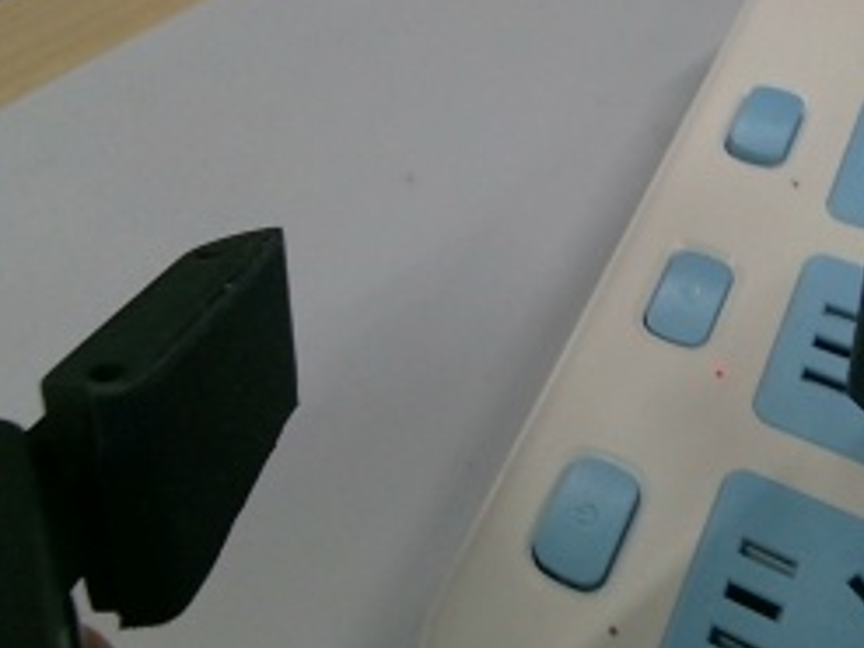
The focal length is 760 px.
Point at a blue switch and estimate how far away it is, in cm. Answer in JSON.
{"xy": [589, 513], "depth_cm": 11.3}
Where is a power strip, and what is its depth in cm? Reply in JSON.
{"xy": [718, 541], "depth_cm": 11.0}
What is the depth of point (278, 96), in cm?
21.7
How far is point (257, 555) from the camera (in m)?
0.14
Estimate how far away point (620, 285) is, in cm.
13.6
